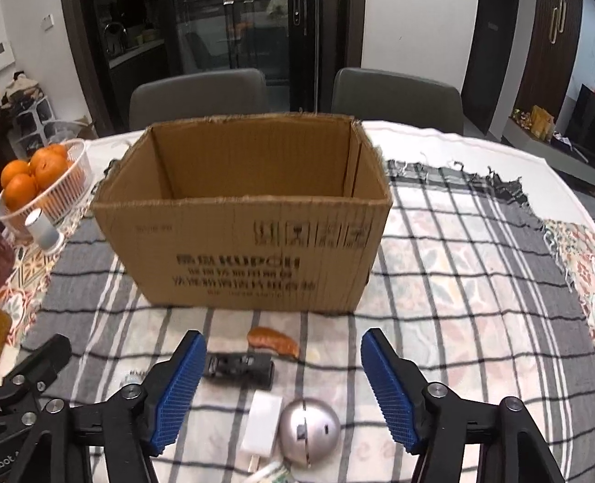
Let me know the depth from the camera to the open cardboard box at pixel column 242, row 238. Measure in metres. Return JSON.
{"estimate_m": 0.20}
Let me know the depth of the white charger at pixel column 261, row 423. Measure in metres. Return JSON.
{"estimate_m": 0.18}
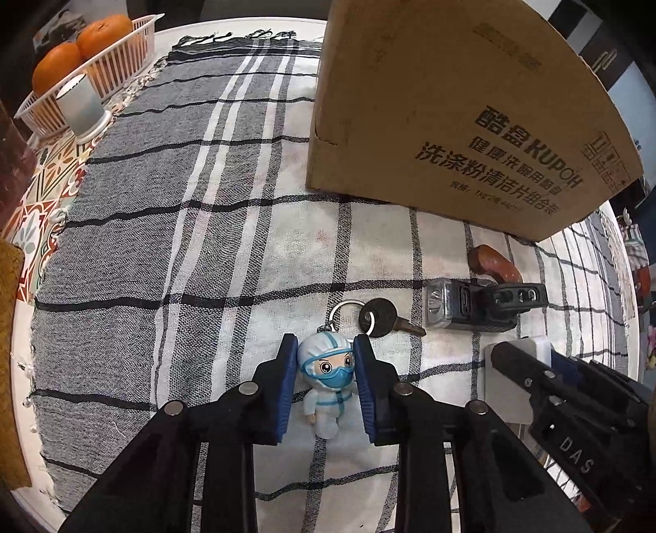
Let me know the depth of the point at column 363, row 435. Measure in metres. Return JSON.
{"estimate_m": 0.12}
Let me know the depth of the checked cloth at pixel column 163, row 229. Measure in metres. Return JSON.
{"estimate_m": 0.13}
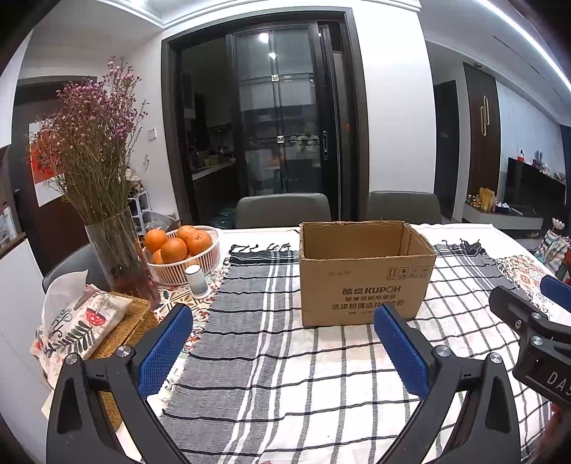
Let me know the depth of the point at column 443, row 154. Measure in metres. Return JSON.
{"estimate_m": 2.43}
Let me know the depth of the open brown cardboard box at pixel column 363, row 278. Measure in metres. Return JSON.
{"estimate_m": 0.32}
